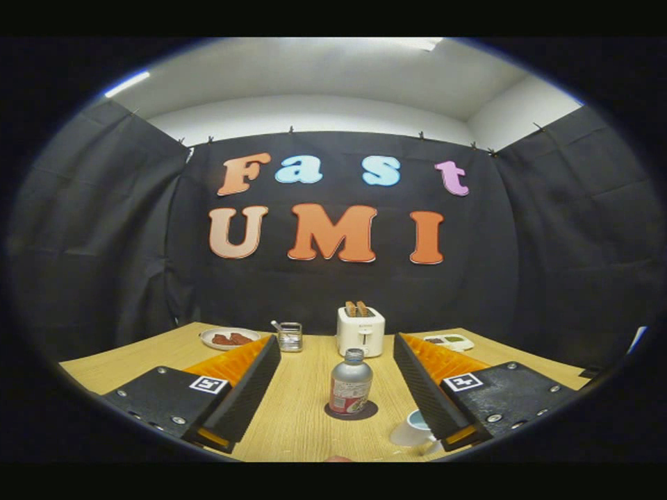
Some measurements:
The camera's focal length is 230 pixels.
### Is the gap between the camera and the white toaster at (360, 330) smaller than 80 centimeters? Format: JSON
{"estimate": true}

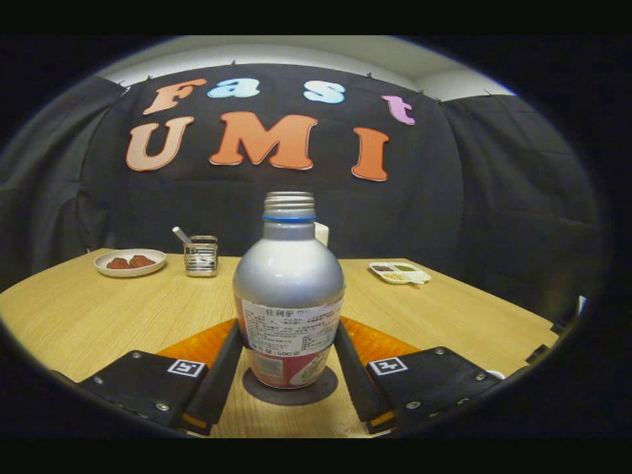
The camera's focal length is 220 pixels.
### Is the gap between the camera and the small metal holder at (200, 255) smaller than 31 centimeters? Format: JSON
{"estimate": false}

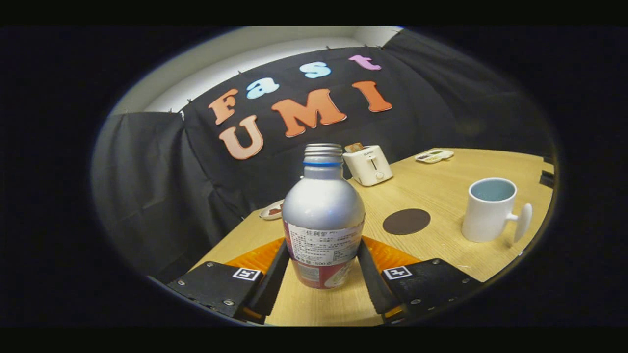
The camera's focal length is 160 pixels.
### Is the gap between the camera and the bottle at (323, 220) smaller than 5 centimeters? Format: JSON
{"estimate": false}

